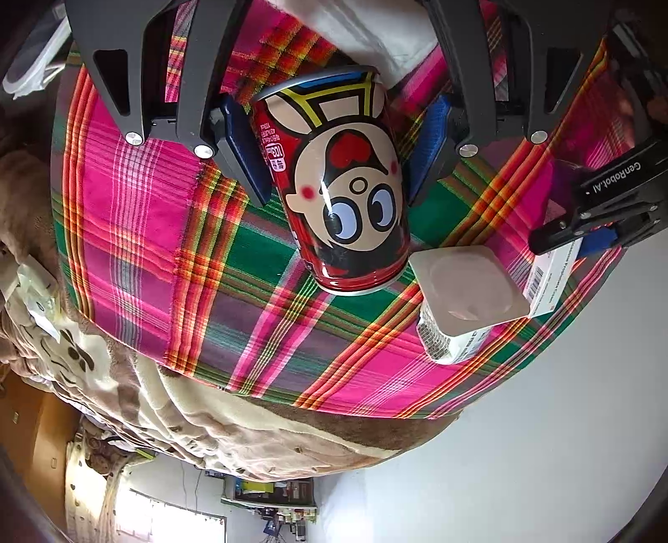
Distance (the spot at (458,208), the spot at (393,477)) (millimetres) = 1622
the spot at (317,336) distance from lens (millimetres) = 196
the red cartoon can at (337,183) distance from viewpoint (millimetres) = 84
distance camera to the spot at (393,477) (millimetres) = 1099
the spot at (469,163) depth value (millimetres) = 124
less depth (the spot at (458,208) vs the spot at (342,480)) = spot at (458,208)
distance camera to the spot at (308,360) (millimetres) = 213
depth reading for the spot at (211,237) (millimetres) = 139
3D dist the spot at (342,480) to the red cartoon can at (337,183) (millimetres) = 2058
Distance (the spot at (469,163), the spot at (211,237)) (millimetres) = 155
